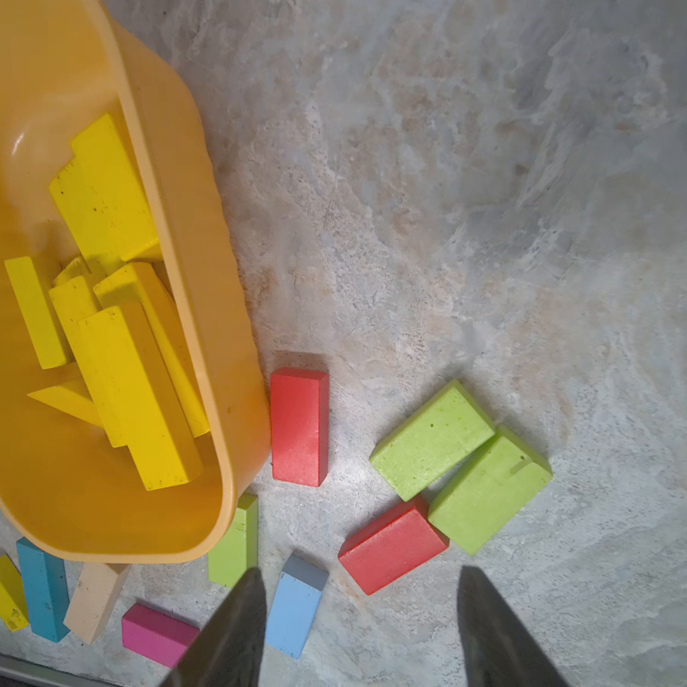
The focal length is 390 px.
Which way must you shift to be aligned with the yellow block located at (x=116, y=330): left or right?
(A) right (B) left
-> B
Which way must you shift to be aligned with the red block located at (x=398, y=542): left or right?
(A) right (B) left
-> A
In the gripper's frame of reference, is the yellow block located at (x=116, y=330) up or down from the jaws' axis, and how much?
-> Up by 1.4 centimetres.
What's the forward offset of the yellow block located at (x=116, y=330) from the fingertips along the tool axis?
(A) 11.2 centimetres (B) 6.8 centimetres
-> A
How far in front of the tool tip does the red block located at (x=398, y=542) sit along the gripper's pointing direction, ignoring sideways offset?
(A) 12.4 centimetres (B) 8.6 centimetres (C) 25.6 centimetres (D) 17.8 centimetres
-> B
